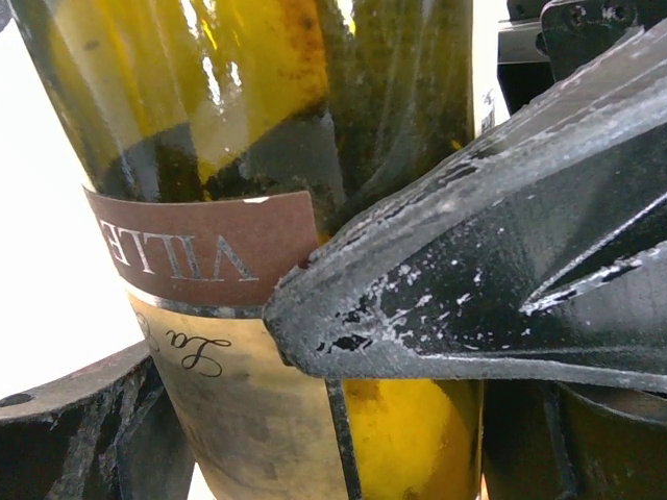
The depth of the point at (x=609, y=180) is 55 millimeters.
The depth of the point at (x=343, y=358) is 56 millimeters.
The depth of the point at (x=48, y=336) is 218 millimeters.
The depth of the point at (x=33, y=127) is 194 millimeters.
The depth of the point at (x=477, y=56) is 61 millimeters.
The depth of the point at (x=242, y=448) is 75 millimeters.
